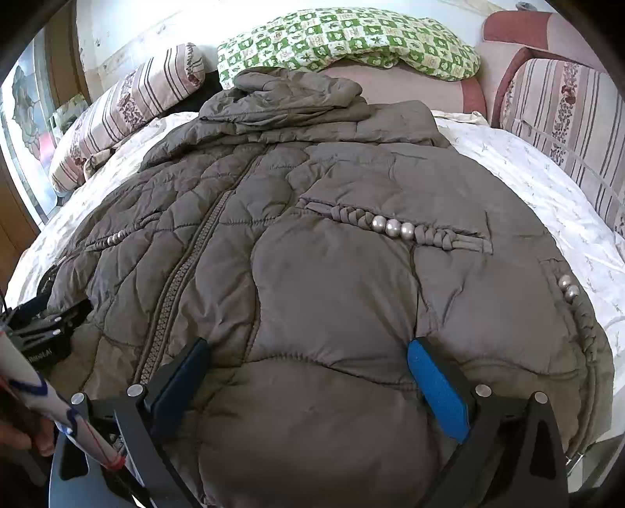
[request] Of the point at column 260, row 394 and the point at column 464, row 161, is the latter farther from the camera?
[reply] yes
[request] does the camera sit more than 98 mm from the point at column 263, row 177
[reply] yes
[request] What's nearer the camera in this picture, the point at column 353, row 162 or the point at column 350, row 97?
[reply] the point at column 353, row 162
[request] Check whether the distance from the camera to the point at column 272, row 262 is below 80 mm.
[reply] no
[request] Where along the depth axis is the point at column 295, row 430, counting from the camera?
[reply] approximately 74 mm
